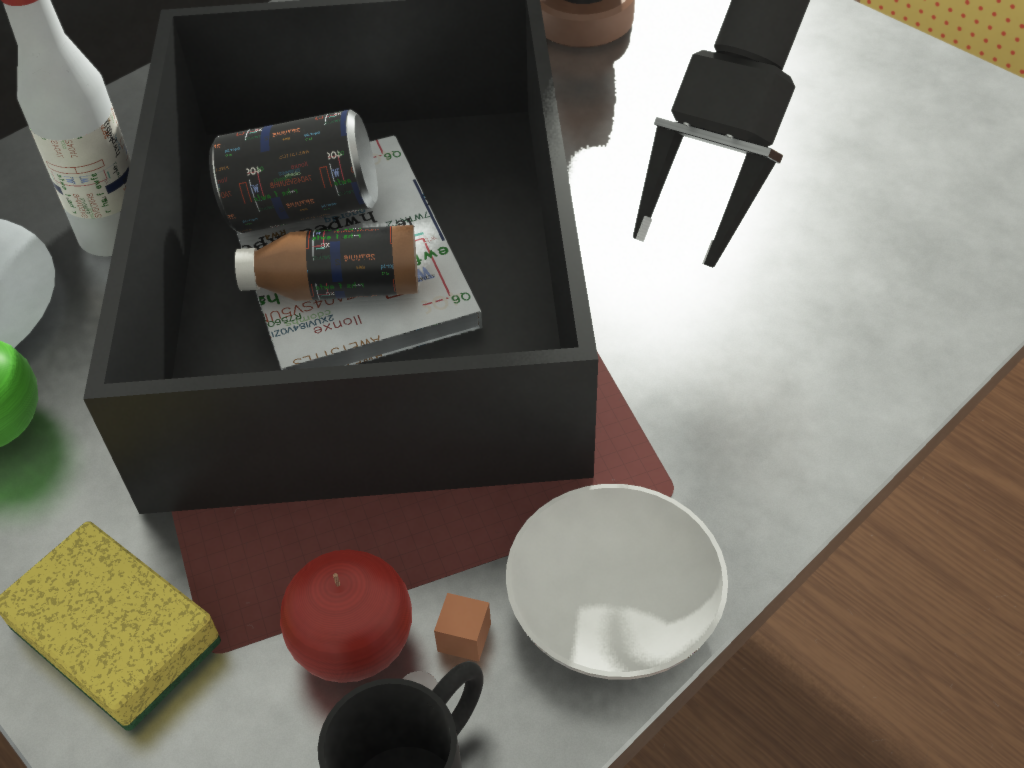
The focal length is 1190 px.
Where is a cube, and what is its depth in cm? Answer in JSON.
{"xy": [462, 627], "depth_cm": 69.3}
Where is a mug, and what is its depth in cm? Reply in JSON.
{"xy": [400, 723], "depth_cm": 64.7}
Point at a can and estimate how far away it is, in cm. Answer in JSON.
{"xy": [293, 171], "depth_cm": 86.1}
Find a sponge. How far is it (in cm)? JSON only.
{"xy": [109, 624], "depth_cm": 69.5}
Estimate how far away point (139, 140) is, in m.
0.84
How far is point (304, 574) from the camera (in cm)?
67.5
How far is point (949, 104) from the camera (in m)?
1.03
